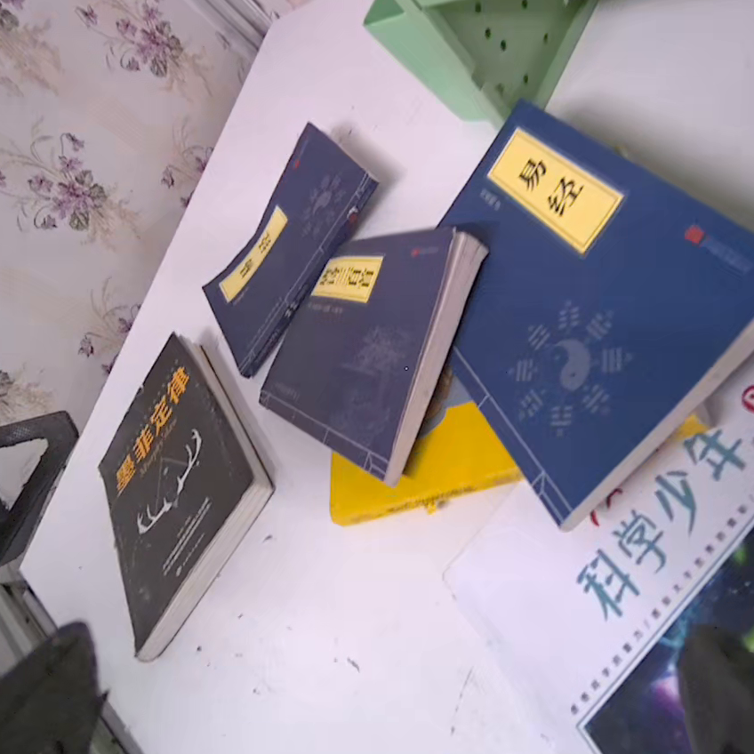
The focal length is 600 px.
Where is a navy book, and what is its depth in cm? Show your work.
Location: (629, 297)
Edge pixels: (471, 393), (675, 188)
Apparent size = sqrt((675 - 471)**2 + (393 - 188)**2) = 289 px
True size ~ 13.0 cm
Distance = focal length * true size / apparent size = 600 * 13.0 / 289 = 27.0 cm
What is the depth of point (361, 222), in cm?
48.1
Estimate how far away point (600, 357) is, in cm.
26.6
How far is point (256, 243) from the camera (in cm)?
56.3
